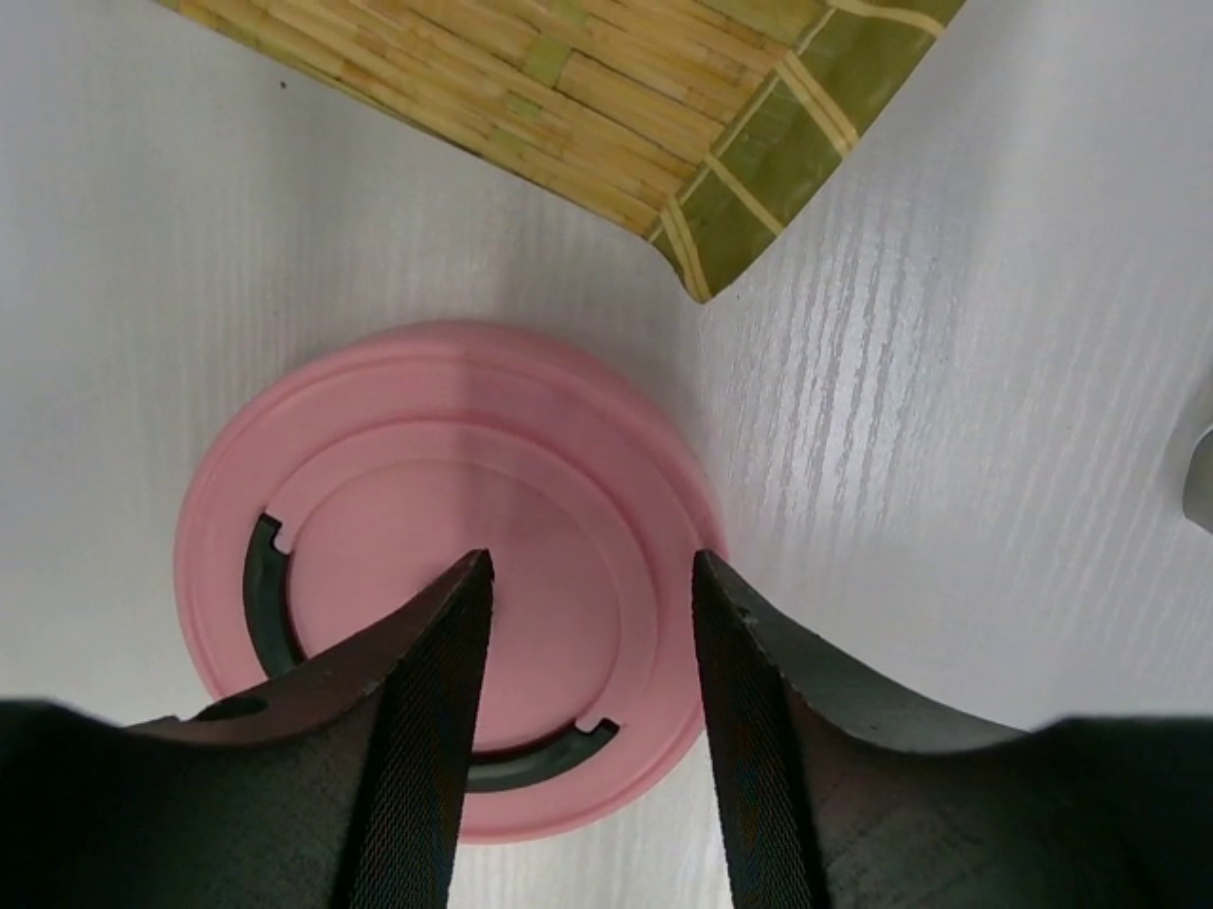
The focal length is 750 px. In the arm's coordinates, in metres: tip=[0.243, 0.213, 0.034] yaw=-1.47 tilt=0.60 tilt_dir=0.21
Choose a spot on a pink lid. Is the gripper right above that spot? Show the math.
Pink lid: at (431, 444)
Going straight down, the gripper lands at: (589, 553)
Error right in the image ≈ -0.032 m
Error up in the image ≈ 0.022 m
Image right, in the arm's axes = (cos(yaw), sin(yaw)) = (cos(-1.47), sin(-1.47)) = (0.101, -0.995)
Image up, in the arm's axes = (-sin(yaw), cos(yaw)) = (0.995, 0.101)
Move = error right * image right + error up * image up = -0.032 * (0.101, -0.995) + 0.022 * (0.995, 0.101) = (0.019, 0.034) m
Target = tip + move = (0.243, 0.213) + (0.019, 0.034) = (0.262, 0.247) m
Length of the move = sqrt(0.019^2 + 0.034^2) = 0.039 m
Lined up (within 0.02 m)? 0.039 >= 0.02, so no
